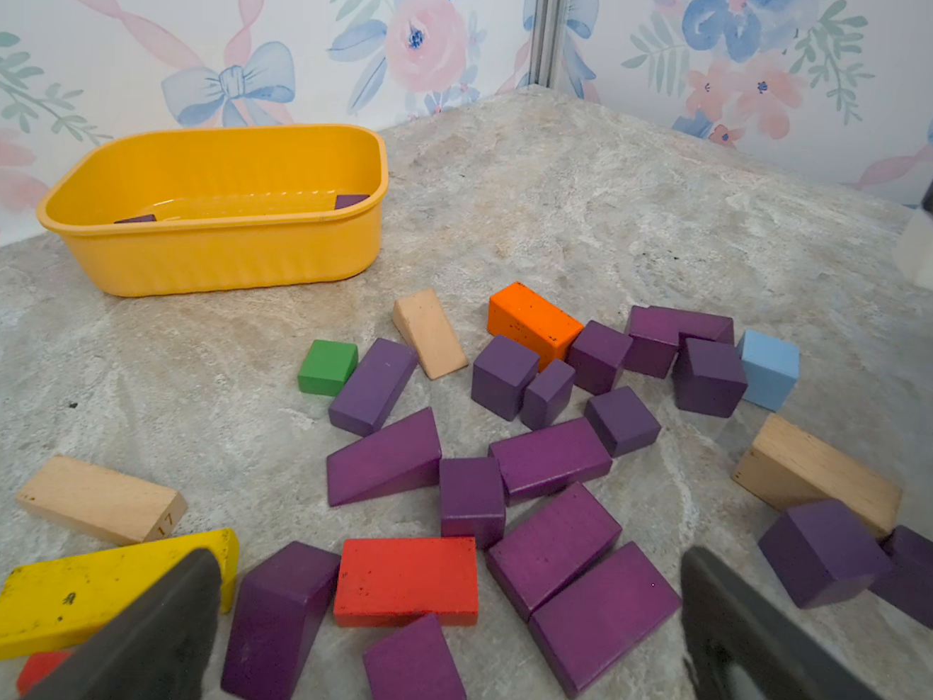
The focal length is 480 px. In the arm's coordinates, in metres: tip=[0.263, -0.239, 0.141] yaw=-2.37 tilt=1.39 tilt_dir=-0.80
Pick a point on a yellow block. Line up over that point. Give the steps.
Yellow block: pixel (62, 596)
Where the gripper would land: below the image
Offset right in the image: about -0.161 m
Offset up in the image: about 0.041 m
Image right, in the arm's axes = (cos(yaw), sin(yaw)) = (cos(-2.37), sin(-2.37)) = (-0.717, -0.697)
Image up, in the arm's axes = (-sin(yaw), cos(yaw)) = (0.697, -0.717)
Move = offset right * image right + offset up * image up = -0.161 * (-0.717, -0.697) + 0.041 * (0.697, -0.717) = (0.144, 0.083) m
New position = tip + move = (0.263, -0.239) + (0.144, 0.083) = (0.407, -0.156) m
Distance to move = sqrt(0.144^2 + 0.083^2) = 0.166 m
Lined up before moving (within 0.02 m)? 0.166 >= 0.02, so no
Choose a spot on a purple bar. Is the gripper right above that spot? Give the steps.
Purple bar: pixel (619, 601)
Where the gripper would land: below the image
Offset right in the image: about 0.070 m
Offset up in the image: about 0.039 m
Image right, in the arm's axes = (cos(yaw), sin(yaw)) = (cos(-2.37), sin(-2.37)) = (-0.717, -0.697)
Image up, in the arm's axes = (-sin(yaw), cos(yaw)) = (0.697, -0.717)
Move = offset right * image right + offset up * image up = 0.070 * (-0.717, -0.697) + 0.039 * (0.697, -0.717) = (-0.023, -0.077) m
New position = tip + move = (0.263, -0.239) + (-0.023, -0.077) = (0.240, -0.316) m
Distance to move = sqrt((-0.023)^2 + (-0.077)^2) = 0.080 m
Lined up (within 0.02 m)? 0.080 >= 0.02, so no
